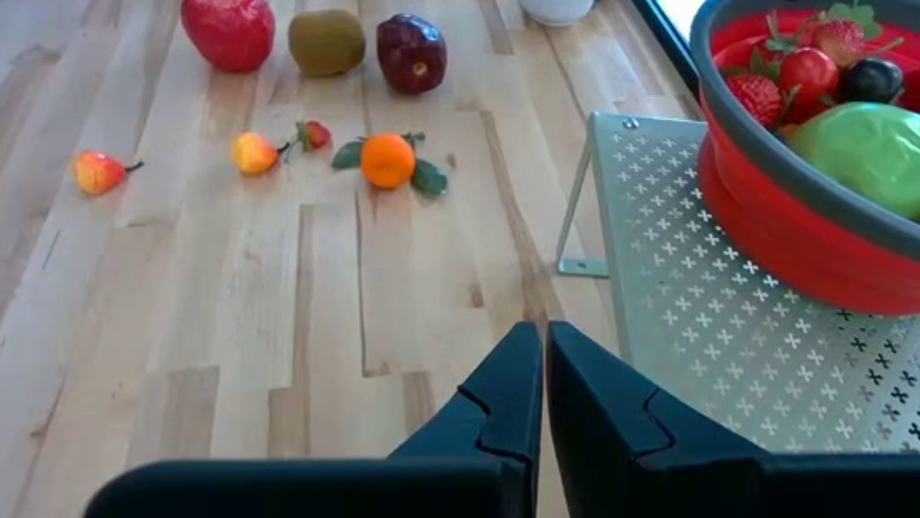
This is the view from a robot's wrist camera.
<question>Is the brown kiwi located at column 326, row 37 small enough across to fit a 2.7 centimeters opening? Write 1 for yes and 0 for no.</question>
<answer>0</answer>
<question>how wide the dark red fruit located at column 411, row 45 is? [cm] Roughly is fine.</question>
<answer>Approximately 6 centimeters.</answer>
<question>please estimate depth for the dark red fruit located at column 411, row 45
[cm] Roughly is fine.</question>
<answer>Approximately 49 centimeters.</answer>
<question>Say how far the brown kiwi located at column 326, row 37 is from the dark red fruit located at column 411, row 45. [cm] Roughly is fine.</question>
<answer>Approximately 8 centimeters.</answer>
